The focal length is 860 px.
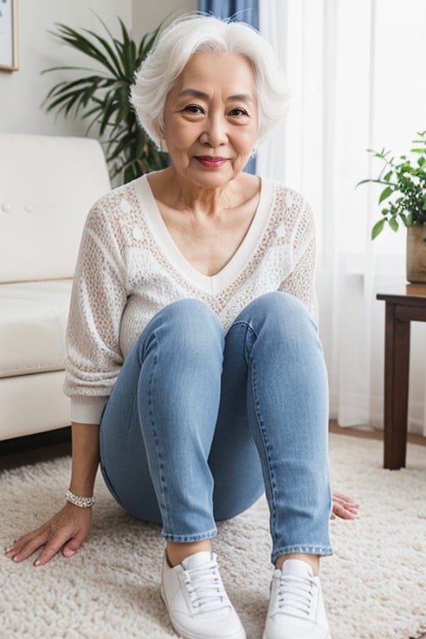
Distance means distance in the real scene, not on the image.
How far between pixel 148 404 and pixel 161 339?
3.9 inches

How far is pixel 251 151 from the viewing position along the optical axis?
5.16 ft

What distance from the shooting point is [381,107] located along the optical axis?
283 cm

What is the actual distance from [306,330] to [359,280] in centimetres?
168

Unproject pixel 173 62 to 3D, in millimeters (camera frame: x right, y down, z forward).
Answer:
(-68, -446, 1494)

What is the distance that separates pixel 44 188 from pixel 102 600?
1.81 m

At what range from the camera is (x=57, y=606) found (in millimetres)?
1367

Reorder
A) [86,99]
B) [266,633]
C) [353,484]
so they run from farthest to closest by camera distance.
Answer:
[86,99] → [353,484] → [266,633]

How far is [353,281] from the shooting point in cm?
299

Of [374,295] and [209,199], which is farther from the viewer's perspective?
[374,295]

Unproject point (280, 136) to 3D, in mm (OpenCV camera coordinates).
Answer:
(245, -669, 3142)

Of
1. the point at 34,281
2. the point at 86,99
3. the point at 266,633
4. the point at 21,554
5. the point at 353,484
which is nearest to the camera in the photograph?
the point at 266,633

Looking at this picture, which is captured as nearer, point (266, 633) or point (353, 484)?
point (266, 633)

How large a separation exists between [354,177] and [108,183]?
2.93 feet

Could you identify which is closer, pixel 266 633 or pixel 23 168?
pixel 266 633

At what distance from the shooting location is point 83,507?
1558 mm

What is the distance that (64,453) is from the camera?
96.4 inches

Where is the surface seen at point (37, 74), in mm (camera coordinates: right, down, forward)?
(-703, -984, 3448)

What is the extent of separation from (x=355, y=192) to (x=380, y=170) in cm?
13

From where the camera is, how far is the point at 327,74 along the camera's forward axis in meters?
2.94

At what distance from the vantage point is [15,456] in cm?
242

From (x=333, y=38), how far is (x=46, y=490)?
1.80 meters

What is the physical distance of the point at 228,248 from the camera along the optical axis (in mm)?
1622
